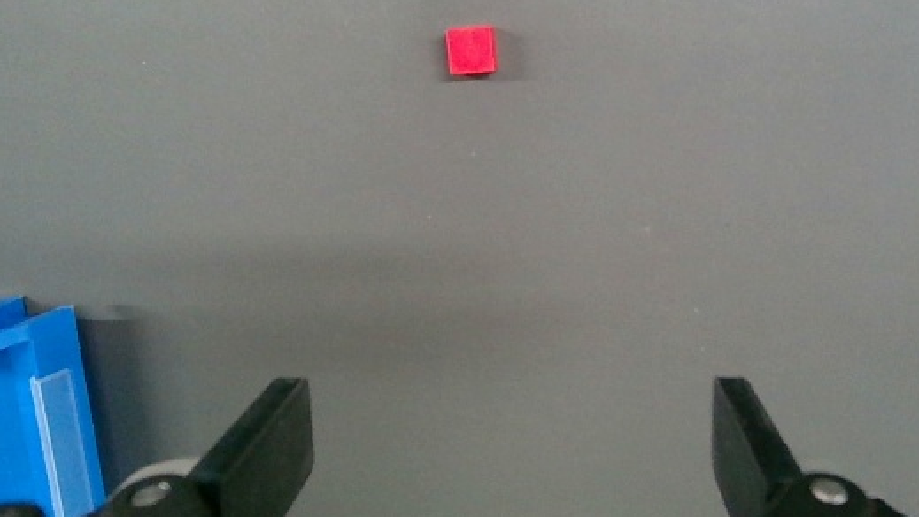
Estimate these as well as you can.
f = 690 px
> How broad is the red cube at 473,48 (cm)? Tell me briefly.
Something like 4.3 centimeters.
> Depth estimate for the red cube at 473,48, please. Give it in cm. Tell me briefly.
Looks like 56.6 centimeters.
